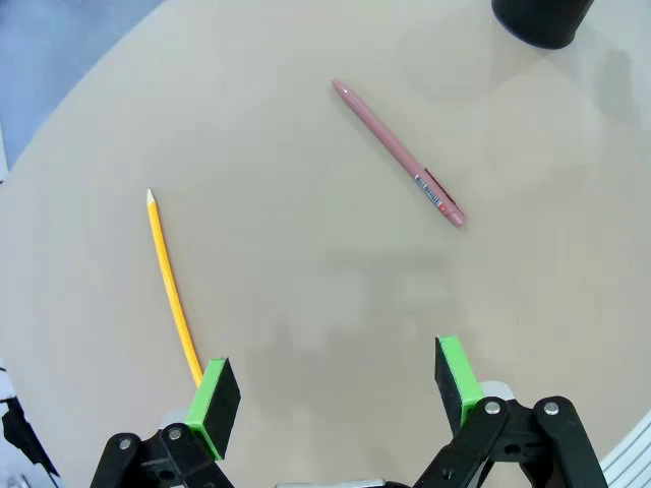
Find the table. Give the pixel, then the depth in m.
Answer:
(304, 265), 0.259 m

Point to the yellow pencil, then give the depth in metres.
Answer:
[170,296], 0.266 metres

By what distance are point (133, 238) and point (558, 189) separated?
0.342 metres

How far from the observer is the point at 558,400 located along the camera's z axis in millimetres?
89

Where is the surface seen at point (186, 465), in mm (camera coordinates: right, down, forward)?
(-38, 56, 81)

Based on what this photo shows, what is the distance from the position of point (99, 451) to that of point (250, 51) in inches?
15.85

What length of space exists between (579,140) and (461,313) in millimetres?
167

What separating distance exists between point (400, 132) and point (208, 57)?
0.620 ft

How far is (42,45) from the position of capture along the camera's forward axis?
143.0 cm

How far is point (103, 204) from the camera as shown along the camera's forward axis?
0.968ft

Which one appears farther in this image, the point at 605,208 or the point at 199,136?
the point at 199,136

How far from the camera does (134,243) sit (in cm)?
28.4

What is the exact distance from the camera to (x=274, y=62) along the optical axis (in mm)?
279

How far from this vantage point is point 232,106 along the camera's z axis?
0.922 ft

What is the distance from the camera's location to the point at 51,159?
0.317m

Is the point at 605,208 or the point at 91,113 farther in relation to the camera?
the point at 91,113

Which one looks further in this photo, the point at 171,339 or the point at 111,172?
the point at 111,172

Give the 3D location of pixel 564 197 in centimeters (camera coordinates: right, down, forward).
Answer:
(17.3, -4.1, 23.2)

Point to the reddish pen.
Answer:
(398, 155)

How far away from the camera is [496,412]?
0.298ft
